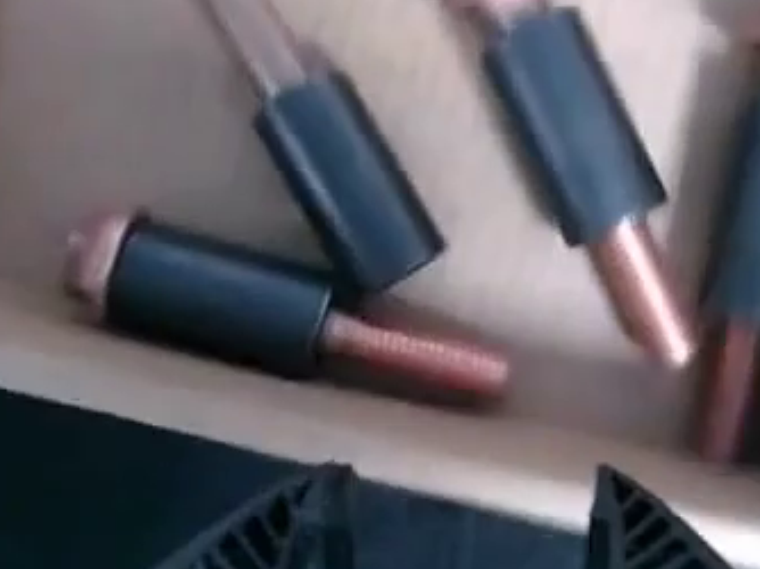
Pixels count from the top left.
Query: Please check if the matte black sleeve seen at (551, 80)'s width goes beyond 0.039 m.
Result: No.
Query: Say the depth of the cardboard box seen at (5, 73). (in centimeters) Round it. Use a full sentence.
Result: The cardboard box seen at (5, 73) lies at roughly 19 cm from the camera.
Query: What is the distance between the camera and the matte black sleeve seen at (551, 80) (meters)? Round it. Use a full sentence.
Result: The depth of the matte black sleeve seen at (551, 80) is 0.17 m.
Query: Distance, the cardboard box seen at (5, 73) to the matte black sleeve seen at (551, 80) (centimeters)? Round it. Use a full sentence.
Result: distance from the cardboard box seen at (5, 73) to the matte black sleeve seen at (551, 80) is roughly 10 cm
